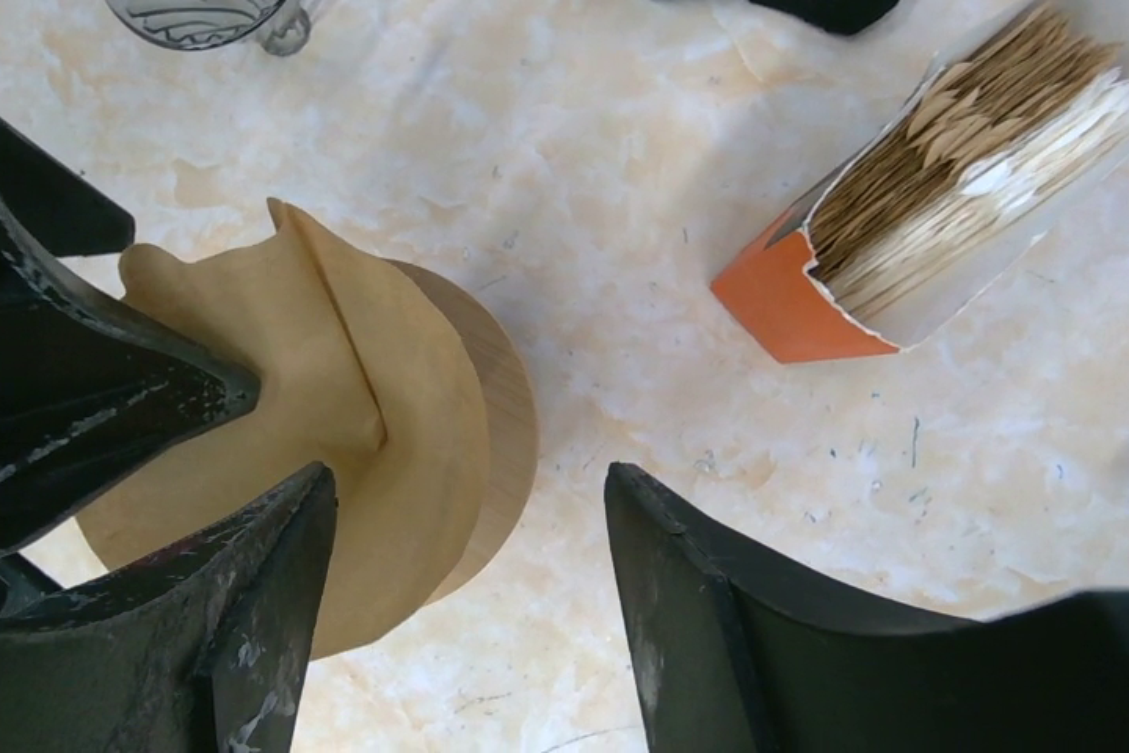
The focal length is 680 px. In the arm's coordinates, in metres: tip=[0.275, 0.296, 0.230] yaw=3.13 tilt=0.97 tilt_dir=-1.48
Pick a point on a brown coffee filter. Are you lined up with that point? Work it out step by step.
Brown coffee filter: pixel (294, 305)
Going straight down, the gripper lands at: (507, 466)
Gap right in the image ≈ -0.046 m
Gap up in the image ≈ 0.040 m
Image right, in the arm's axes = (cos(yaw), sin(yaw)) = (cos(3.13), sin(3.13)) = (-1.000, 0.012)
Image up, in the arm's axes = (-sin(yaw), cos(yaw)) = (-0.012, -1.000)
Move = gap right * image right + gap up * image up = -0.046 * (-1.000, 0.012) + 0.040 * (-0.012, -1.000) = (0.046, -0.041) m
Goal = tip + move = (0.275, 0.296) + (0.046, -0.041) = (0.321, 0.255) m
Distance to move = sqrt(0.046^2 + (-0.041)^2) = 0.062 m
Lined up (within 0.02 m)? 0.062 >= 0.02, so no
